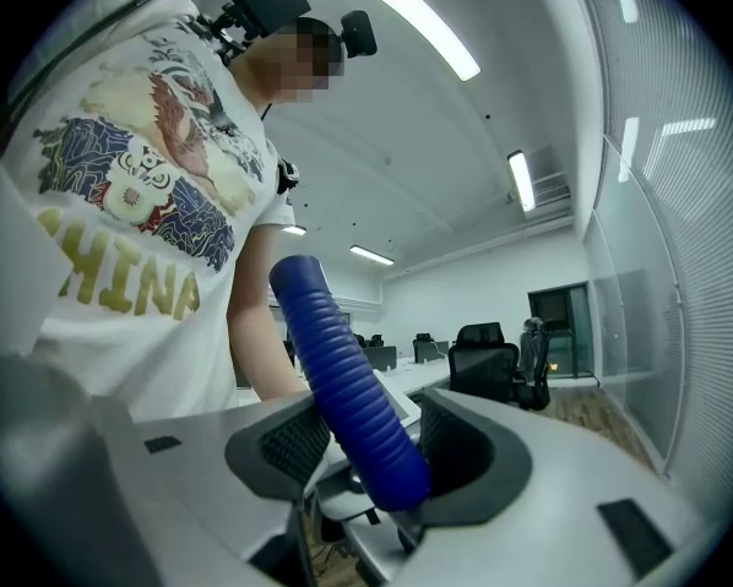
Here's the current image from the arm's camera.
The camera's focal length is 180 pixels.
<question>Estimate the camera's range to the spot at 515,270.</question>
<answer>131.2 inches</answer>
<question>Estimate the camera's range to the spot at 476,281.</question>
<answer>156.2 inches</answer>
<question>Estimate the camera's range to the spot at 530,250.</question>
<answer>122.2 inches</answer>
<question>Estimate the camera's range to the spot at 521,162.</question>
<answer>60.3 inches</answer>
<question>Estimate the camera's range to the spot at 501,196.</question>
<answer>119.7 inches</answer>
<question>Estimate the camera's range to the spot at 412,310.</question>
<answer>204.4 inches</answer>
